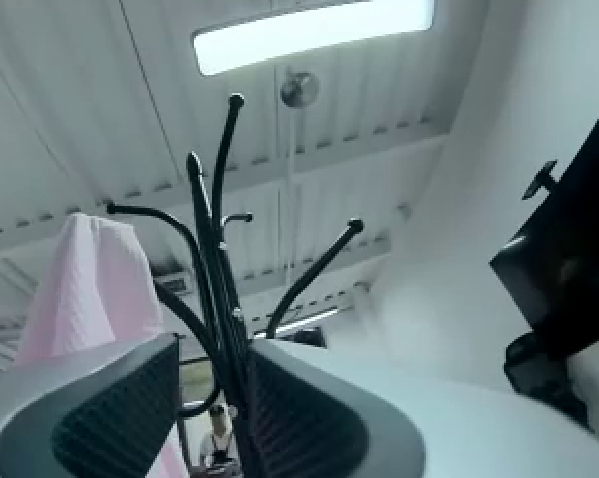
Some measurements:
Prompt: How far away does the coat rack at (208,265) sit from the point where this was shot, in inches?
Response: 14.4in.

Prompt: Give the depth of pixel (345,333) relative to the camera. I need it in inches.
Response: 156.5in.

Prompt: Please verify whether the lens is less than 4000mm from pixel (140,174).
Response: Yes.

